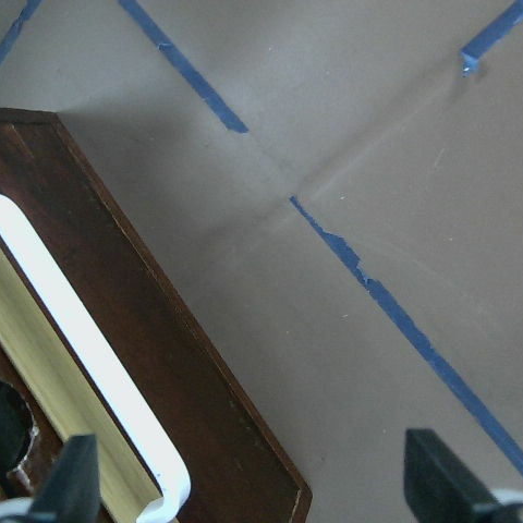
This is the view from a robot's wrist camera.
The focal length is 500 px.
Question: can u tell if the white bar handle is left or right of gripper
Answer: left

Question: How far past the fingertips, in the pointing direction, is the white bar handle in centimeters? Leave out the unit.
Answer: 5.8

